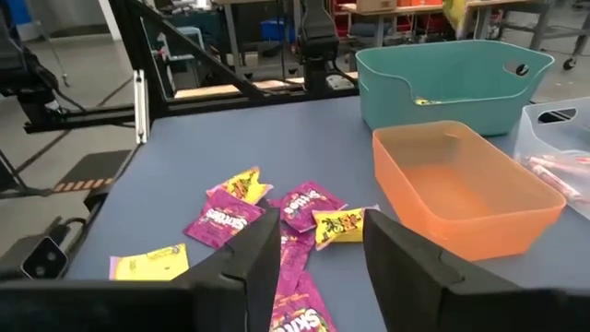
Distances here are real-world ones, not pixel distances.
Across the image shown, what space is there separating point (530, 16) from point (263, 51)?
9.462 ft

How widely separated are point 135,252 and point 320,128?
36.0 cm

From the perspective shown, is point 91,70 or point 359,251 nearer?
point 359,251

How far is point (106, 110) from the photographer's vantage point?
0.669m

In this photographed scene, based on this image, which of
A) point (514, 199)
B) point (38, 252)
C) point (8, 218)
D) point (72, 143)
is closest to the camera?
point (38, 252)

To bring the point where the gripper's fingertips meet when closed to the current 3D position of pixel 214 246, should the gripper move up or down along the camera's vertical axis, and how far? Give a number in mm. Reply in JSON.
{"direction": "down", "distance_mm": 70}

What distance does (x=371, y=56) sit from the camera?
1.818ft

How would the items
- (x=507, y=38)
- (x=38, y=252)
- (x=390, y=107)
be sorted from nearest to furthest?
(x=38, y=252) → (x=390, y=107) → (x=507, y=38)

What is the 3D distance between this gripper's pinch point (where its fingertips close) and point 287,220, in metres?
0.248

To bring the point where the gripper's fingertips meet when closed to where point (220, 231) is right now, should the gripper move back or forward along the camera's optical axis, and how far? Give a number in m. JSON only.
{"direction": "forward", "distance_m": 0.232}

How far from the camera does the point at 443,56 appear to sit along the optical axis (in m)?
0.568

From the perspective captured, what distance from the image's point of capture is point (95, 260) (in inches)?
12.87

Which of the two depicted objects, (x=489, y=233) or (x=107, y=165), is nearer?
(x=489, y=233)

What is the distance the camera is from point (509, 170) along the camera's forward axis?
0.321 metres

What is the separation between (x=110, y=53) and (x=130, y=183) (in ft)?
17.247

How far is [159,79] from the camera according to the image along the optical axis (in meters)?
0.624

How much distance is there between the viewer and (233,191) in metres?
0.397

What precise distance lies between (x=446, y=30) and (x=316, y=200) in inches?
180.03

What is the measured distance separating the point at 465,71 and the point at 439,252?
2.044 feet

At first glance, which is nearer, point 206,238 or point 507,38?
point 206,238

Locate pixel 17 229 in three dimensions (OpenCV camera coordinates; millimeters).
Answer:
(-1477, 327, 1572)

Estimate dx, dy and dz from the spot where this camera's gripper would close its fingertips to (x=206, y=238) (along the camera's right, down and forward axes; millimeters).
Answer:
(-113, 62, 231)

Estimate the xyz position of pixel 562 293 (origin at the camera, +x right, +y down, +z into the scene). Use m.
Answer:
(0.033, 0.016, 0.037)

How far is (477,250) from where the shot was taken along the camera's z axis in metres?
0.281

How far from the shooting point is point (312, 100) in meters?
0.673

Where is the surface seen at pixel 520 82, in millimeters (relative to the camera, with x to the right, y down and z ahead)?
(373, -141, 495)

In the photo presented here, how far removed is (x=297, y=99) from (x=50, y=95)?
51.7 centimetres
